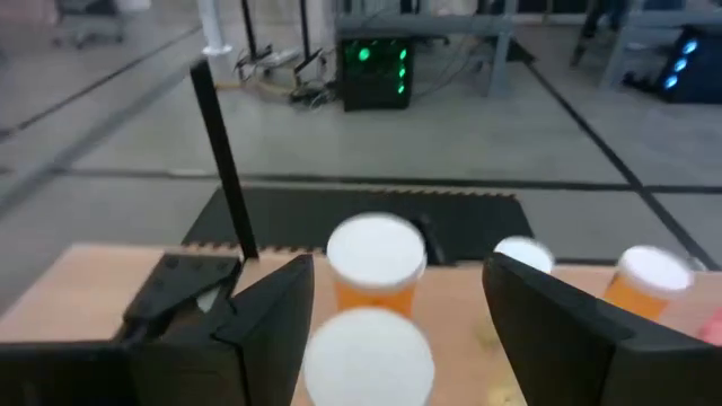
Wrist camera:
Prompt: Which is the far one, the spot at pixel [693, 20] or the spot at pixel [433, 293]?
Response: the spot at pixel [693, 20]

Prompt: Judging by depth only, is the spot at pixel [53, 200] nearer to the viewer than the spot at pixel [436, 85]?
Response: yep

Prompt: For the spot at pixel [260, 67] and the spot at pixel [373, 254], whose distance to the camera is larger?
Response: the spot at pixel [260, 67]

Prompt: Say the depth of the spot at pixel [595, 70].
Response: about 10.5 ft

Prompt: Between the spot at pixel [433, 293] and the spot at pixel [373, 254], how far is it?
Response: about 0.3 ft

